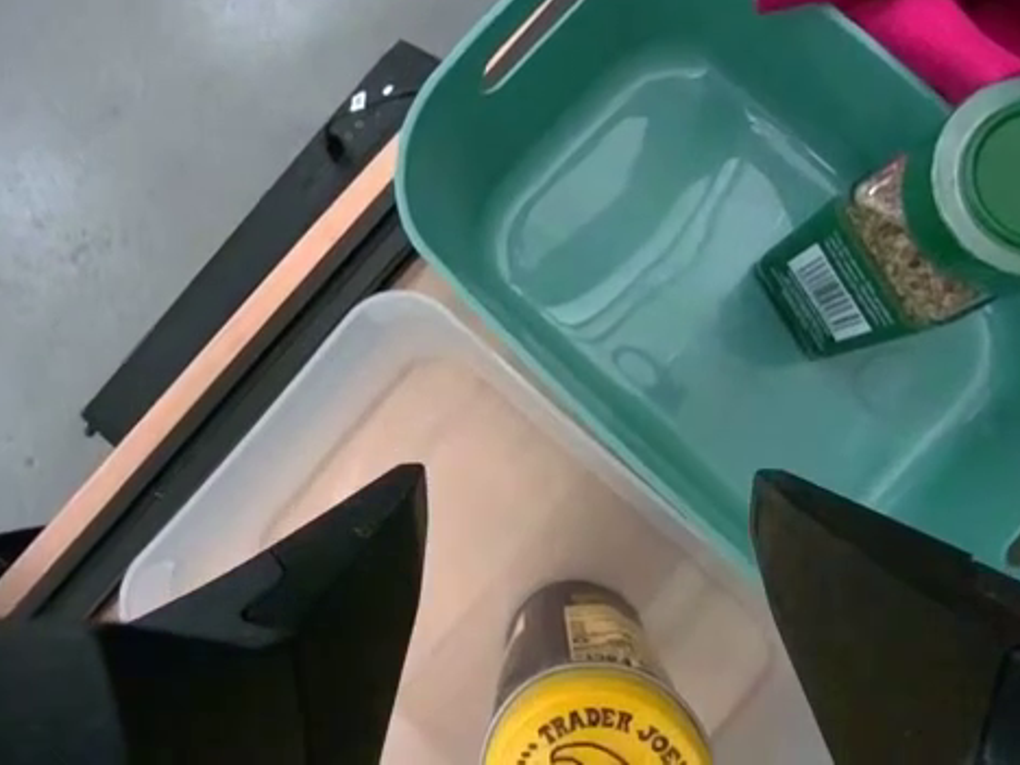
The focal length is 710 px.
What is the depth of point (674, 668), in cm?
24.7
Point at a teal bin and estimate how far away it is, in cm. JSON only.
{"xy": [613, 166], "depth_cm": 25.8}
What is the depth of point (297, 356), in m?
0.248
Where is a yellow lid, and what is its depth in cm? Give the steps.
Location: (593, 713)
Opposite edges: (500, 715), (689, 715)
Size in the image = 689 - 500 = 189 px
Physical size: about 3.9 cm
Depth = focal length * physical size / size in the image = 710 * 3.9 / 189 = 14.7 cm
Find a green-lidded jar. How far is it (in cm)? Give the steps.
Location: (999, 210)
Opposite edges: (909, 153), (1003, 295)
Size in the image = sqrt((1003 - 909)^2 + (295 - 153)^2) = 170 px
Physical size: about 3.7 cm
Depth = focal length * physical size / size in the image = 710 * 3.7 / 170 = 15.5 cm
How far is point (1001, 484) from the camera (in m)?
0.210
